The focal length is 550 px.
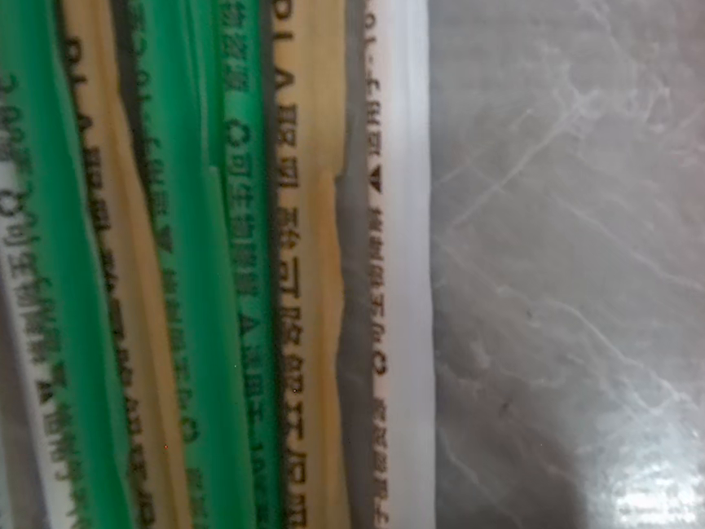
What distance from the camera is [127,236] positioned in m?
0.103

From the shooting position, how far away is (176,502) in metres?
0.107

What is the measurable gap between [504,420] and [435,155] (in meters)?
0.047

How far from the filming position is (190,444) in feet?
0.331

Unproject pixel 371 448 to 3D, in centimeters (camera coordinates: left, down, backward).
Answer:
(-0.4, 3.1, -10.3)

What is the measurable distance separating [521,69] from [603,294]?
0.130 ft

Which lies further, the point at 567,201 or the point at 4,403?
the point at 4,403

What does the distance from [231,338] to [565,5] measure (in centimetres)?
7.6

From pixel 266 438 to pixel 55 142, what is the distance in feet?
0.181

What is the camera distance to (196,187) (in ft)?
0.322

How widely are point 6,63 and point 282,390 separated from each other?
2.48 inches

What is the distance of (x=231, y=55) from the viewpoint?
0.312 feet

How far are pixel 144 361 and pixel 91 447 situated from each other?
1.6 cm

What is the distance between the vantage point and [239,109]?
3.78 inches

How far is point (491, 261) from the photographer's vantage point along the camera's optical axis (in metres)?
0.094

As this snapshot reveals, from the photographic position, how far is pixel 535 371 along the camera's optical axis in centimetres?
9.5

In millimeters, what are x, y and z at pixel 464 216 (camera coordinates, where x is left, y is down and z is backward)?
(-20, -8, -94)

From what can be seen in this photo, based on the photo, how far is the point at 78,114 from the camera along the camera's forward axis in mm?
102

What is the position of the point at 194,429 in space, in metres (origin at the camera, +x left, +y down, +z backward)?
(0.024, 0.025, -0.101)
